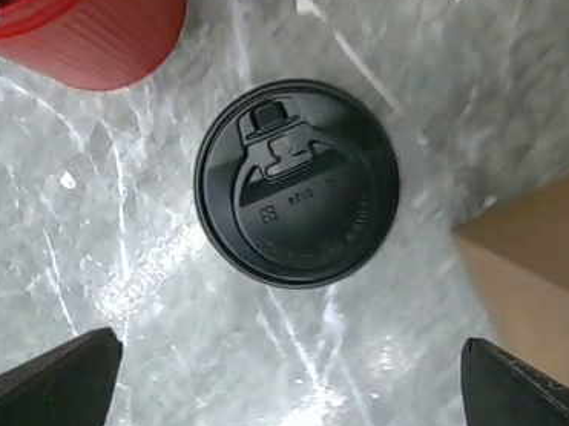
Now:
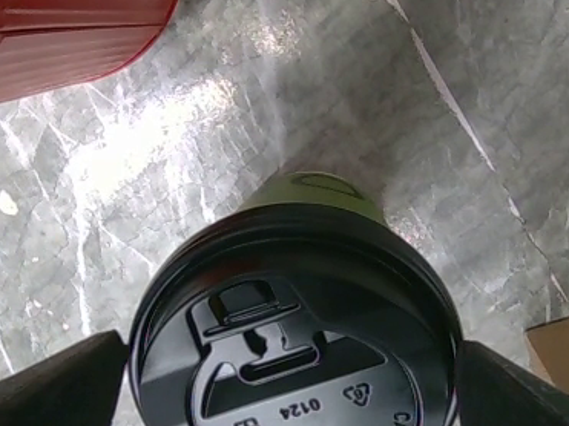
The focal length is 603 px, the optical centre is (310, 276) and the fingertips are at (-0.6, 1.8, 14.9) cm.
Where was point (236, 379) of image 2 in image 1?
[262, 179]
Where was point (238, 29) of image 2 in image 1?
[222, 42]
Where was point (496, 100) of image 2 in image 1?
[395, 67]
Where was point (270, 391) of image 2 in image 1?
[282, 186]
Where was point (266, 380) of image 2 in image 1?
[279, 180]
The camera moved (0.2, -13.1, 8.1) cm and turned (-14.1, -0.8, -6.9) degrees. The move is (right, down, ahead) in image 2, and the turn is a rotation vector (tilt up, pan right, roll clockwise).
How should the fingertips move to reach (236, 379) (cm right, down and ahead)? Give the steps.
Same point in image 1: (262, 179)
Lens distortion: small
Corrected for the turn = (262, 179) rotated by (14.1, 0.8, 6.9) degrees = (289, 12)
Disparity in y = 12 - 379 = -367 px
Pixels from centre = 12 - 276 = -264 px
Depth = (focal length · move down - pixels from centre · move ahead) / disparity = (603 · (-13.1) - (-264) · 8.1) / (-367) = (-7899.3 - (-2138.4)) / (-367) = -5760.9 / (-367) = 15.7 cm
Right of the camera = (x - centre x) · depth / focal length = (236 - 310) · 15.7 / 603 = -1.9 cm
Down from the camera = (y - centre y) · depth / focal length = (379 - 276) · 15.7 / 603 = 2.7 cm
Offset = (right, down, depth) - fingertips = (-1.9, 2.7, 15.7) - (-0.6, 1.8, 14.9) = (-1.3, 0.9, 0.8) cm
Between the fingers? maybe
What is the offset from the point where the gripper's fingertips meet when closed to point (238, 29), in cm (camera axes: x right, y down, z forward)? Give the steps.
Same point in image 1: (222, 42)
Lens distortion: small
Corrected for the turn = (222, 42) rotated by (14.1, 0.8, 6.9) degrees = (261, -160)
Disparity in y = -160 - 29 = -189 px
Pixels from centre = -160 - 276 = -436 px
Depth = (focal length · move down - pixels from centre · move ahead) / disparity = (603 · (-13.1) - (-436) · 8.1) / (-189) = (-7899.3 - (-3531.6)) / (-189) = -4367.7 / (-189) = 23.1 cm
Right of the camera = (x - centre x) · depth / focal length = (238 - 310) · 23.1 / 603 = -2.8 cm
Down from the camera = (y - centre y) · depth / focal length = (29 - 276) · 23.1 / 603 = -9.5 cm
Offset = (right, down, depth) - fingertips = (-2.8, -9.5, 23.1) - (-0.6, 1.8, 14.9) = (-2.2, -11.3, 8.2) cm
Between the fingers? no
